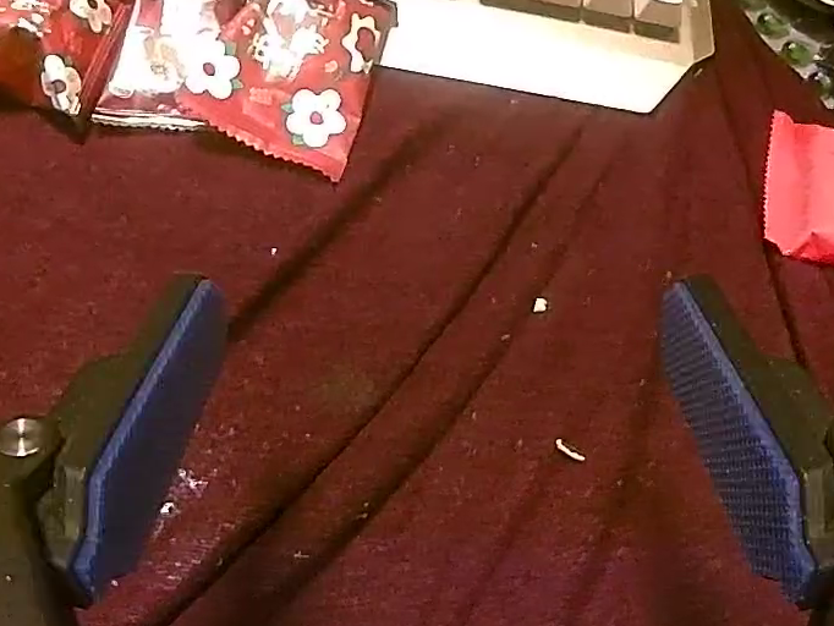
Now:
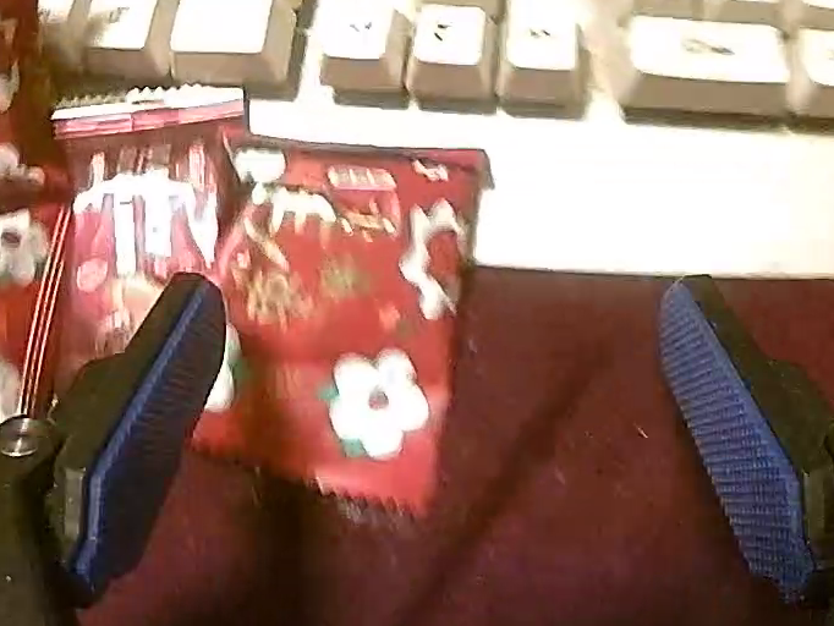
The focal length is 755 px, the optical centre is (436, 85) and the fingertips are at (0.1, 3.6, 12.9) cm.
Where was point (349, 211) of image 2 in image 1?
[316, 5]
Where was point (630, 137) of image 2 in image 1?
[483, 12]
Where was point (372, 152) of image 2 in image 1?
out of view
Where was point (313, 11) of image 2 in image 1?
out of view
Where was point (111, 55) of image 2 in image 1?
out of view
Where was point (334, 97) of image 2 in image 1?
out of view
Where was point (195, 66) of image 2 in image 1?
out of view
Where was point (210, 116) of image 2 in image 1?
out of view
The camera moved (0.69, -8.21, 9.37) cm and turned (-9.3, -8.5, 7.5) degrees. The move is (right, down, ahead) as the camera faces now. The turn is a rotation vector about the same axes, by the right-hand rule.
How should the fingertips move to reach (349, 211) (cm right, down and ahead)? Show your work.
Same point in image 1: (316, 5)
Lens distortion: small
With the camera's turn undone = (316, 5) rotated by (9.3, 8.5, -7.5) degrees = (409, -111)
Parallax in y = -111 − 211 = -322 px
Pixels from centre = -111 − 85 = -196 px
Depth = (focal length × move down − pixels from centre × move ahead) ÷ parallax = (755 × (-8.21) − (-196) × 9.37) ÷ (-322) = (-6198.55 − (-1836.52)) ÷ (-322) = -4362.03 ÷ (-322) = 13.5 cm
Right of the camera = (x − centre x) × depth ÷ focal length = (349 − 436) × 13.5 ÷ 755 = -1.6 cm
Down from the camera = (y − centre y) × depth ÷ focal length = (211 − 85) × 13.5 ÷ 755 = 2.3 cm
Offset = (right, down, depth) − fingertips = (-1.6, 2.3, 13.5) − (0.1, 3.6, 12.9) = (-1.7, -1.3, 0.6) cm
Between the fingers? maybe
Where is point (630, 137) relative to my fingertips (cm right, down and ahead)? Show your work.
Same point in image 1: (483, 12)
Lens distortion: small
With the camera's turn undone = (483, 12) rotated by (9.3, 8.5, -7.5) degrees = (582, -131)
Parallax in y = -131 − 137 = -268 px
Pixels from centre = -131 − 85 = -216 px
Depth = (focal length × move down − pixels from centre × move ahead) ÷ parallax = (755 × (-8.21) − (-216) × 9.37) ÷ (-268) = (-6198.55 − (-2023.92)) ÷ (-268) = -4174.63 ÷ (-268) = 15.6 cm
Right of the camera = (x − centre x) × depth ÷ focal length = (630 − 436) × 15.6 ÷ 755 = 4.0 cm
Down from the camera = (y − centre y) × depth ÷ focal length = (137 − 85) × 15.6 ÷ 755 = 1.1 cm
Offset = (right, down, depth) − fingertips = (4.0, 1.1, 15.6) − (0.1, 3.6, 12.9) = (3.9, -2.5, 2.7) cm
Between the fingers? no
